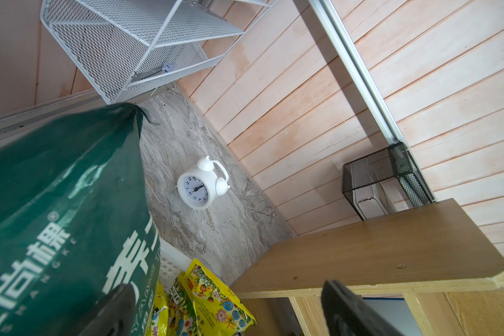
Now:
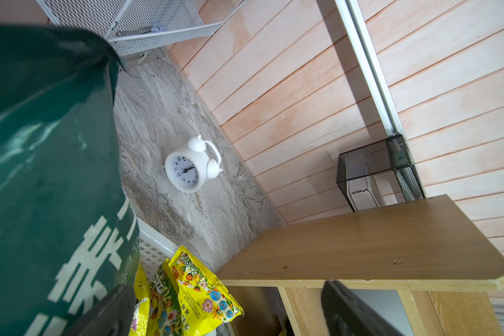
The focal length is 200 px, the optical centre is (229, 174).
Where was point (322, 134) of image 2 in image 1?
[325, 146]
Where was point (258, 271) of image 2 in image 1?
[269, 283]
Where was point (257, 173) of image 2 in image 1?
[265, 187]
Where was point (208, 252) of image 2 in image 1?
[220, 266]
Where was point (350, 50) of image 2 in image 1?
[343, 69]
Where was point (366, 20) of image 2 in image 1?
[355, 42]
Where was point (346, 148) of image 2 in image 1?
[351, 158]
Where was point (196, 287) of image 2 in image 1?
[210, 298]
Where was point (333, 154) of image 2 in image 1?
[338, 165]
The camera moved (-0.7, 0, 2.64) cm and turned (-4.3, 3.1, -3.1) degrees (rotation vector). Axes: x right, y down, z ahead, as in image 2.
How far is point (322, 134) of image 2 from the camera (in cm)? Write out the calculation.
Match in image 1: (325, 146)
Lens distortion: small
With the camera's turn undone = (325, 146) rotated by (4.3, -3.1, 3.1) degrees = (315, 136)
Disparity in x = 315 - 322 = -7 px, too small to triangulate
Estimated depth ≈ 53.1 cm
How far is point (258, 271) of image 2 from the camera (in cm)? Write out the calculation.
Match in image 1: (269, 283)
Lens distortion: small, but non-square pixels can throw off triangulation
Estimated depth ≈ 35.0 cm
